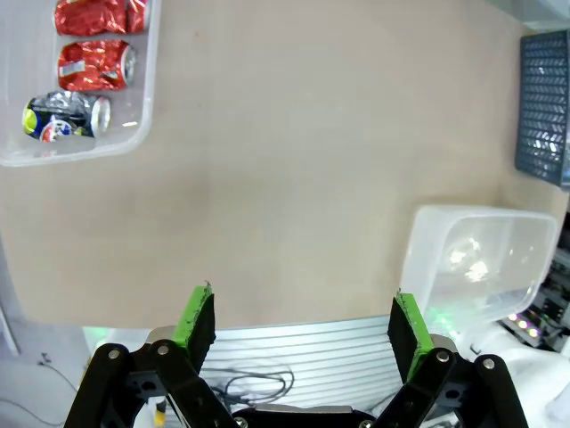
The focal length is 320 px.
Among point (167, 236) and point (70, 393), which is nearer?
point (167, 236)

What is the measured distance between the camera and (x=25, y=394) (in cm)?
126.9

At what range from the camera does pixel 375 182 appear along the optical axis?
489 mm

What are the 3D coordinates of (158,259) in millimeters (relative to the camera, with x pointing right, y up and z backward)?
(-164, -54, -424)

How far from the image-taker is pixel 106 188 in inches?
14.96

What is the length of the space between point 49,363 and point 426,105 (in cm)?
192.4

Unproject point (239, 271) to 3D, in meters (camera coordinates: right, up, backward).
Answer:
(-0.057, -0.074, -0.466)

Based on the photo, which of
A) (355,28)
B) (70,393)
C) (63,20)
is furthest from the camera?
(70,393)

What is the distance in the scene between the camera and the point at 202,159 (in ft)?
1.369

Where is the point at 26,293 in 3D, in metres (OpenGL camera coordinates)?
(-0.367, -0.106, -0.361)

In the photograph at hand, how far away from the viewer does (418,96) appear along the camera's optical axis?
44.2 centimetres

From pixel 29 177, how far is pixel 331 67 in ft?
1.444

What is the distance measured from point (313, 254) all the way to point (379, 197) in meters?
0.142

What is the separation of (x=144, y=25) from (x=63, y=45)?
11.8 cm

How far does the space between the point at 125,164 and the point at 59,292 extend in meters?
0.209

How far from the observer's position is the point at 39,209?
0.352 meters

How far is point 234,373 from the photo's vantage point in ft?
2.194

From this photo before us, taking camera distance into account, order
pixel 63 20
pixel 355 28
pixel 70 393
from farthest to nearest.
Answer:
pixel 70 393 → pixel 355 28 → pixel 63 20

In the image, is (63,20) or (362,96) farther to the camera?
(362,96)

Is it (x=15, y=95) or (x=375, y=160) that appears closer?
(x=15, y=95)

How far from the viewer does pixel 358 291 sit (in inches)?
21.43

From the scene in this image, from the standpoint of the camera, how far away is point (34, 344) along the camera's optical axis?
124.2 centimetres

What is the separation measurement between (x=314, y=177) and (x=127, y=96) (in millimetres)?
286
